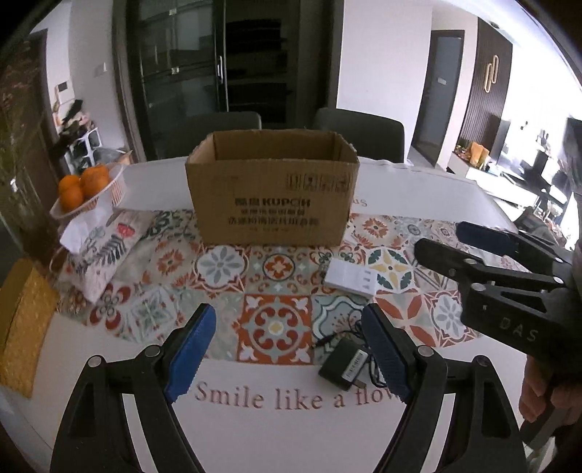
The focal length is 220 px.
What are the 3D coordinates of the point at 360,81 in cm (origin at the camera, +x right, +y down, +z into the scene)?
(44.4, -102.8, 105.2)

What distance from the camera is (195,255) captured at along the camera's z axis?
1.144ft

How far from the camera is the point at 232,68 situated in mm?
1270

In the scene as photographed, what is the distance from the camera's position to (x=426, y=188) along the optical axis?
54.0 centimetres

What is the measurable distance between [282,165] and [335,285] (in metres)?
0.172

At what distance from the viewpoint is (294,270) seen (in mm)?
336

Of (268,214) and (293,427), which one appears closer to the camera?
(293,427)

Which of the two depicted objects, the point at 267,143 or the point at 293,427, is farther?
the point at 267,143

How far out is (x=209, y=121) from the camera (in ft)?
2.074

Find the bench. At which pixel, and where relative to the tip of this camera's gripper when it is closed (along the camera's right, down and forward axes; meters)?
(276, 437), offset (-0.012, 0.170, 0.047)

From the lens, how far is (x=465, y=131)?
5.780ft

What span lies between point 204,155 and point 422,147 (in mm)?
3791

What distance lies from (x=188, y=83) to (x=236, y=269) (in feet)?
5.065

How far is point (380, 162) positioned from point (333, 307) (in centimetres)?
52.5

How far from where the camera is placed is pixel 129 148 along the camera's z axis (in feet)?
4.376

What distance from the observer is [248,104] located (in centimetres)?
151.9

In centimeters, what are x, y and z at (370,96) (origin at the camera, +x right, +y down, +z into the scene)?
(52.6, -96.4, 112.2)

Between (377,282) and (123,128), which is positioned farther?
(123,128)
